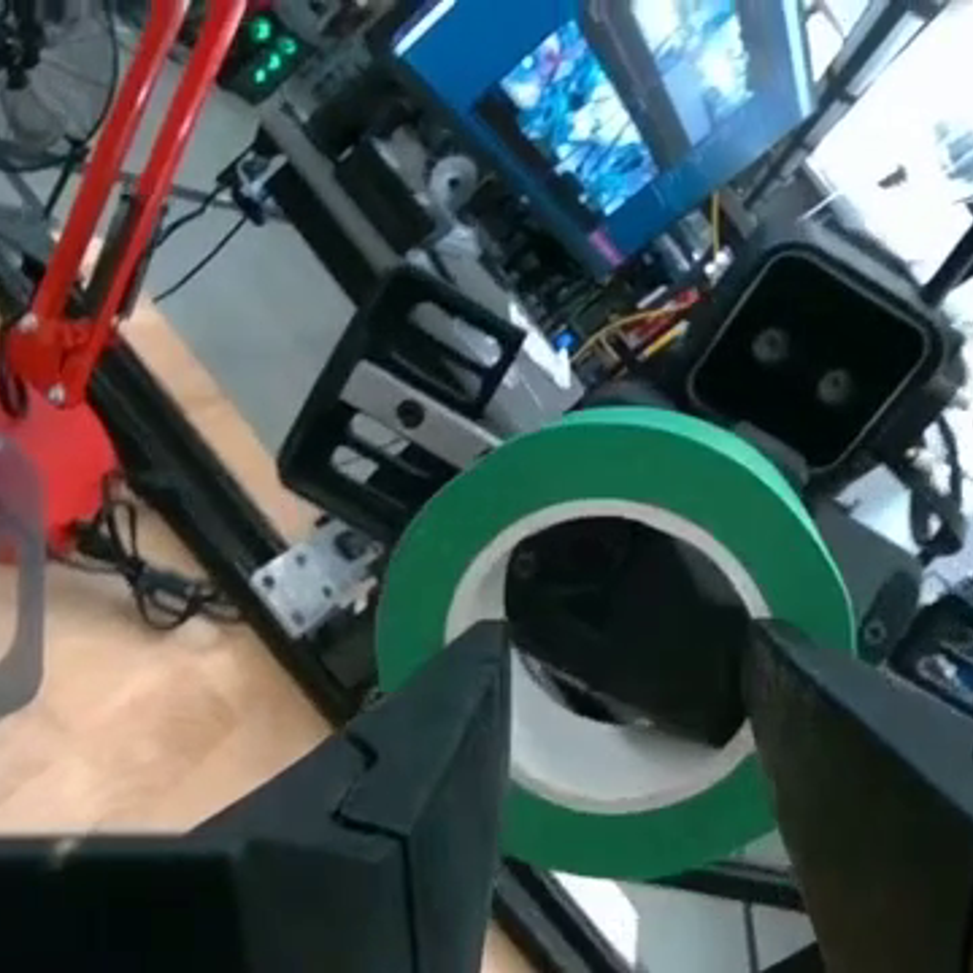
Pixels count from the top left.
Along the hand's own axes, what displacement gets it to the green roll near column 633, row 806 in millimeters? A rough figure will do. right by 1mm, down by 19mm and back by 6mm
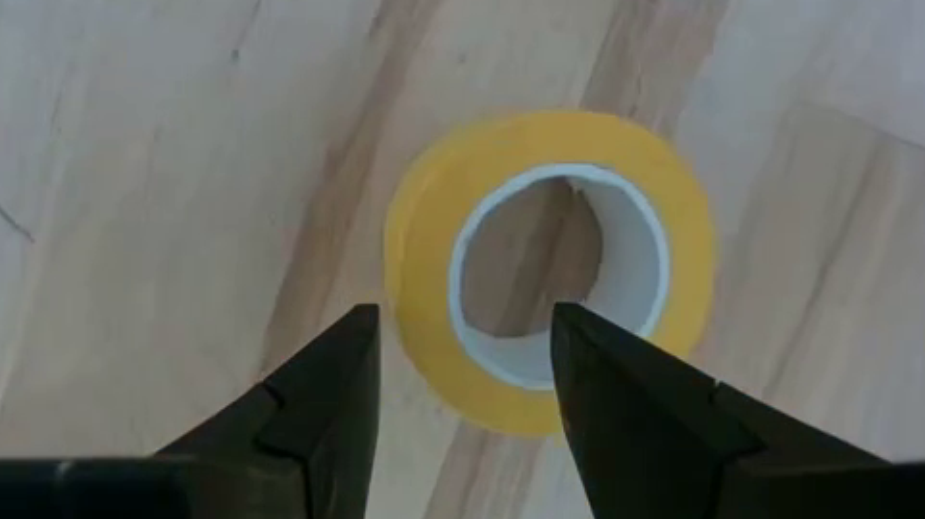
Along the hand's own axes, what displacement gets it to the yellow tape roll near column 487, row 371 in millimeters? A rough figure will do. right by 5mm, down by 11mm and forward by 1mm
